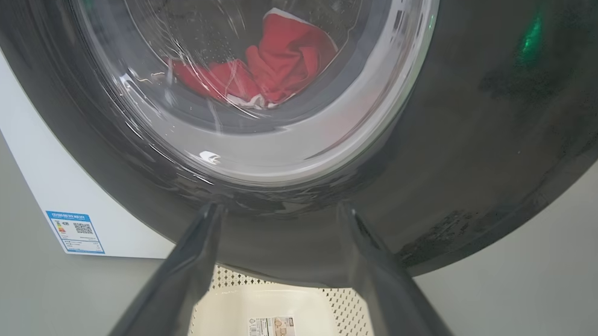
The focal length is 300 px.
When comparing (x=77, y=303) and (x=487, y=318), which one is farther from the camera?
(x=487, y=318)

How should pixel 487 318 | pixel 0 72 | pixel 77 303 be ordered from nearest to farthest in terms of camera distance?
pixel 0 72
pixel 77 303
pixel 487 318

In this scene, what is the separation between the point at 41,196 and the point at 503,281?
0.924 metres

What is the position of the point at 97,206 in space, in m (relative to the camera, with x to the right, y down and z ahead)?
(-0.298, 0.057, 0.410)

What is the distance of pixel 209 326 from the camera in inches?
17.38

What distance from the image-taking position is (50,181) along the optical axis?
0.378 metres

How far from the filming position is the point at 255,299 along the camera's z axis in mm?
499

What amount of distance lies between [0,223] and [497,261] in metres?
1.078

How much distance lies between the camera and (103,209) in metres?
0.415

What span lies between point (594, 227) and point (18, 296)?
1517mm

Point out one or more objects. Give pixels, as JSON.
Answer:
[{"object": "clothes", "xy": [280, 67]}]

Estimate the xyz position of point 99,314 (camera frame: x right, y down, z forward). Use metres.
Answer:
(-0.308, 0.226, 0.415)

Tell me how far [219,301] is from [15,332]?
0.960 feet

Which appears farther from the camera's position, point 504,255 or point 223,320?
point 504,255

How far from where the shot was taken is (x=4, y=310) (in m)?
0.381

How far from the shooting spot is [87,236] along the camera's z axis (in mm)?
444

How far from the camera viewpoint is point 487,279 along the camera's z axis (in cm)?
67.8

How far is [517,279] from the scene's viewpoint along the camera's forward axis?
70.0cm
